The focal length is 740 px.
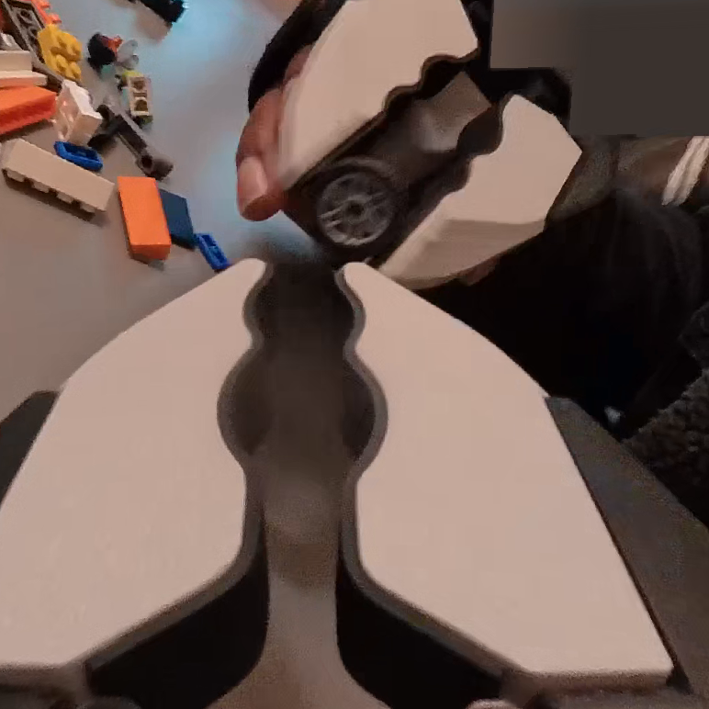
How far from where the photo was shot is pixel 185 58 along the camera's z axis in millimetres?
358

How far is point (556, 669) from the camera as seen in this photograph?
0.066 m

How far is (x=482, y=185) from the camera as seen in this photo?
17.4 cm

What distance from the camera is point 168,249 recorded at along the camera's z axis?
0.242m

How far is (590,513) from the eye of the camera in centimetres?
8.1
